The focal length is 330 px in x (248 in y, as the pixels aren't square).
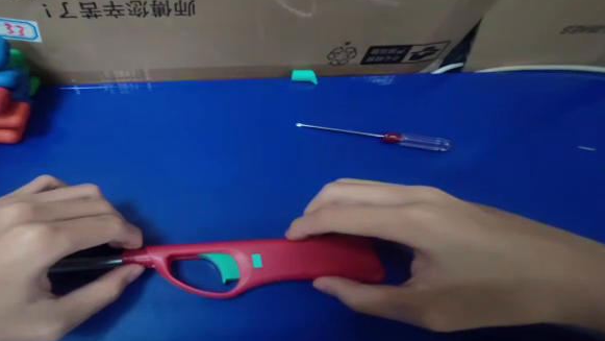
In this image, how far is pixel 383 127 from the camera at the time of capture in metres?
0.453

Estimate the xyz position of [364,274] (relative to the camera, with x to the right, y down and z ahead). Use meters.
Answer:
(0.033, 0.080, 0.220)

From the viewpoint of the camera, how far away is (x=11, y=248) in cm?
11.2

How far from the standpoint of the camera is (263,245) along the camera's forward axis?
207 mm

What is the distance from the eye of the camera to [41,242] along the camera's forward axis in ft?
0.388

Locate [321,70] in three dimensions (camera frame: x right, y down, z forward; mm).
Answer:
(19, -145, 377)

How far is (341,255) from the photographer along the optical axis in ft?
0.722

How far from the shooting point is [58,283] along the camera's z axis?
14.9 cm

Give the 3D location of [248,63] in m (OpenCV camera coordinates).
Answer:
(-0.055, -0.148, 0.339)

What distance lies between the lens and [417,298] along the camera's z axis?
0.175 metres

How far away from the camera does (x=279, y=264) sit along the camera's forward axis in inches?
8.03

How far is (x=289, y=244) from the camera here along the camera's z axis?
0.694 feet

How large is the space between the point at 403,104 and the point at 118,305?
1.340ft
